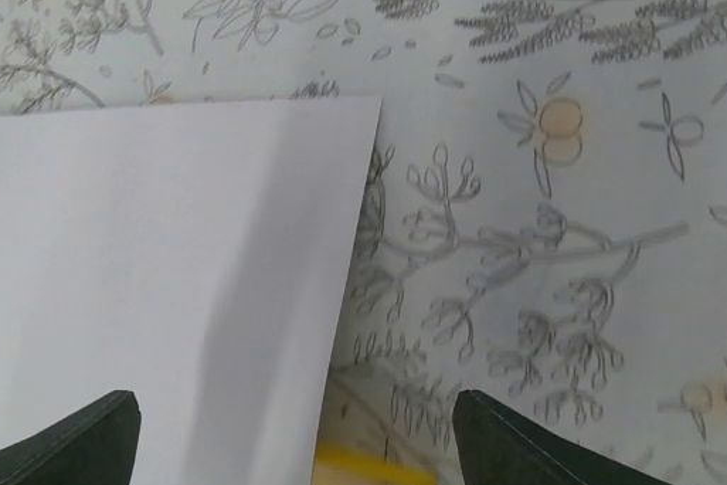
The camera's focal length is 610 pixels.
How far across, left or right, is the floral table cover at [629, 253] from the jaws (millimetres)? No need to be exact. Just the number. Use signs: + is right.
+81

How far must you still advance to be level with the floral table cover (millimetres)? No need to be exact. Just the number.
27

